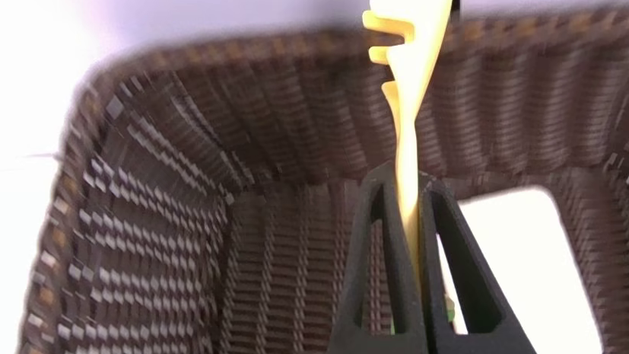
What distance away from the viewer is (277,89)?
23.7cm

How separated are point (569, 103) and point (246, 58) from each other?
0.150 metres

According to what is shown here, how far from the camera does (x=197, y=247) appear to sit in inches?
10.97

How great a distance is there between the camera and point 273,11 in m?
0.218

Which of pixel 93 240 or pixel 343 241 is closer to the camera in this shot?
pixel 93 240

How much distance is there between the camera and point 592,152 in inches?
9.79

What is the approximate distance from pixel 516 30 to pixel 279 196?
0.537 feet

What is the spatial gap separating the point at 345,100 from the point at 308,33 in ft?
0.118

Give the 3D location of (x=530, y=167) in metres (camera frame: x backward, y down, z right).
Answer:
(-0.263, -0.006, 0.120)

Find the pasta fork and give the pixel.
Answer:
(414, 39)

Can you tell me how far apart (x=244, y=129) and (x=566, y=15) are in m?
0.162

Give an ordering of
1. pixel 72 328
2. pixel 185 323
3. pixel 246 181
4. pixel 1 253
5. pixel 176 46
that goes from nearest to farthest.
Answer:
pixel 72 328 < pixel 176 46 < pixel 185 323 < pixel 246 181 < pixel 1 253

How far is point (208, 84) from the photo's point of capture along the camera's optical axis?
9.49 inches

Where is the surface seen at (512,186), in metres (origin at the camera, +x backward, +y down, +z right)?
(-0.265, 0.005, 0.111)

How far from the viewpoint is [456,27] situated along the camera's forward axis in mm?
201

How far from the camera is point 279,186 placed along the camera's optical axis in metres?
0.302

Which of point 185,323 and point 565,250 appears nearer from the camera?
point 565,250

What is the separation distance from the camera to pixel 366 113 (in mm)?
243
